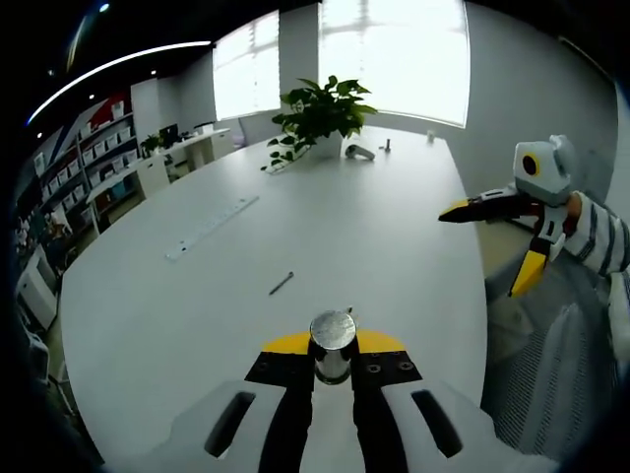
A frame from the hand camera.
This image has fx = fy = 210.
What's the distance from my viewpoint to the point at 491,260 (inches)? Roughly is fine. 54
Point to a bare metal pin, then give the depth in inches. 334,334, 3 in
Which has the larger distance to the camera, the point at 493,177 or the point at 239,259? point at 493,177
